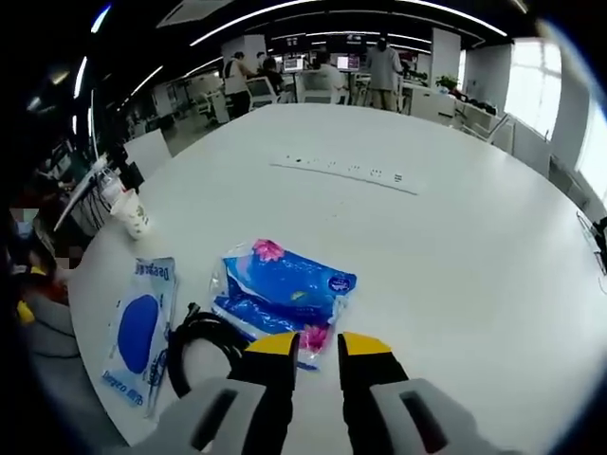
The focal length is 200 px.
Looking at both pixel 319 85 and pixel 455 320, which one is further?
pixel 319 85

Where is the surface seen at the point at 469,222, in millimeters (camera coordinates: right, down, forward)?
(260, -26, 258)

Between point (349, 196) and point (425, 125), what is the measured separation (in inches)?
22.57

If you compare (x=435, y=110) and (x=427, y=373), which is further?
(x=435, y=110)

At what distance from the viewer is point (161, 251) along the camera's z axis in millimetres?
259

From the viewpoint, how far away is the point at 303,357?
0.160 metres

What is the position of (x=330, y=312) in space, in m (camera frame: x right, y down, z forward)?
(0.014, 0.062, 0.159)

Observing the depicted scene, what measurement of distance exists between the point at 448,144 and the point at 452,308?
534 mm

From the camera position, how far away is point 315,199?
0.307 m

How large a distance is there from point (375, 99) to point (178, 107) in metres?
4.278

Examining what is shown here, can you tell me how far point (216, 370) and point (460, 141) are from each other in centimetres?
84.2

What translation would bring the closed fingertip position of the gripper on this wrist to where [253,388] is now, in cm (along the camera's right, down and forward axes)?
(-3.2, -0.3, -7.5)

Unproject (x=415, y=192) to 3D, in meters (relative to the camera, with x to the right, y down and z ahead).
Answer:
(0.177, -0.078, 0.308)

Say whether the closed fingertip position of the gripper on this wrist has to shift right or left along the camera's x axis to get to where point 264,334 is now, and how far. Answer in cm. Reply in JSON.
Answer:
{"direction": "left", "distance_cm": 5.9}

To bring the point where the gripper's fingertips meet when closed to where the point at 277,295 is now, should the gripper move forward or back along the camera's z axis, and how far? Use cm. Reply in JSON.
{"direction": "forward", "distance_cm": 6.3}

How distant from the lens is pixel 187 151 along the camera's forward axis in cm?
54.9

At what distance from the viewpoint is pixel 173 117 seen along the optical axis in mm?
3175

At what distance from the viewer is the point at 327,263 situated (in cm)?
23.0

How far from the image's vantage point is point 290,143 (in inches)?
18.14

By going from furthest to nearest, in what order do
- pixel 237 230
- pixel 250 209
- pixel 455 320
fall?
pixel 250 209
pixel 237 230
pixel 455 320

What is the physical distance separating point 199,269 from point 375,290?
220 mm

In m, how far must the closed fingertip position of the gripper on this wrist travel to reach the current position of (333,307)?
0.032

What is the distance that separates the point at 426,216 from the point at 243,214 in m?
0.282

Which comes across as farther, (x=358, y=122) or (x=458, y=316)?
(x=358, y=122)

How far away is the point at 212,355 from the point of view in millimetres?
162

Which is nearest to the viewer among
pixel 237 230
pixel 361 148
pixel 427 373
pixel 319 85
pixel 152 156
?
pixel 427 373

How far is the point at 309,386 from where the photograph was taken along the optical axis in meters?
0.144
